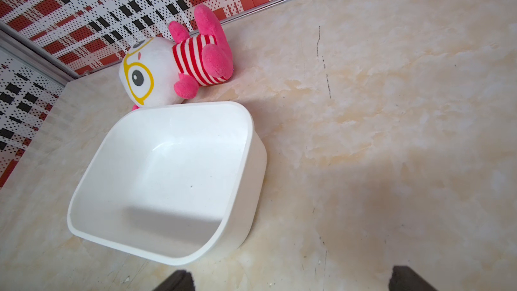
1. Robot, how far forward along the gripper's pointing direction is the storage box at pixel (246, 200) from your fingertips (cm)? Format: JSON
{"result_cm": 11.5}
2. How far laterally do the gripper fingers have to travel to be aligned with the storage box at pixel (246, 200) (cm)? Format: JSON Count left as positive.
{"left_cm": 4.3}
